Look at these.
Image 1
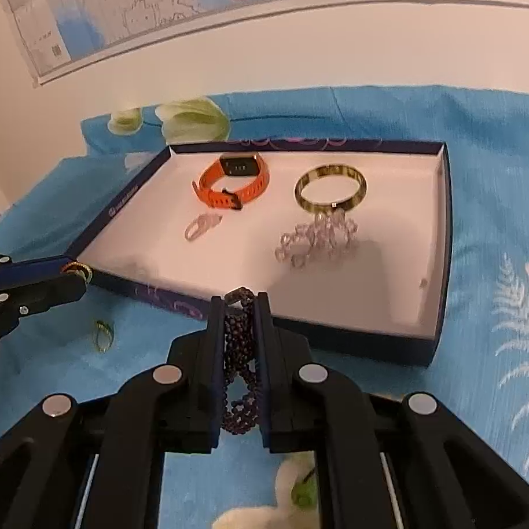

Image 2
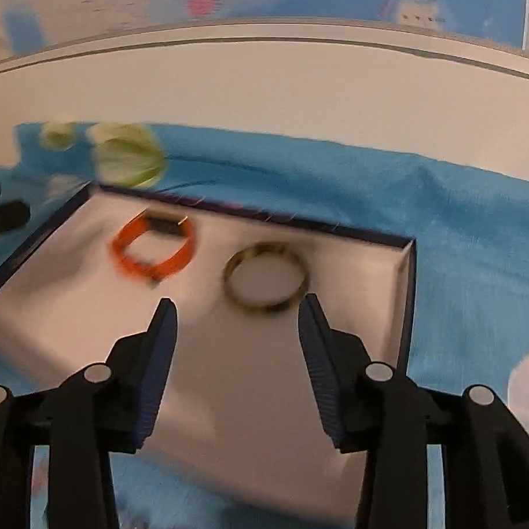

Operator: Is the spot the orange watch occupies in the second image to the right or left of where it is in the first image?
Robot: left
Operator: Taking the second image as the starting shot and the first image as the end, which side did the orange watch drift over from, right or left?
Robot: left
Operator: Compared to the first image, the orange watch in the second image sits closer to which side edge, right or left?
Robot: left
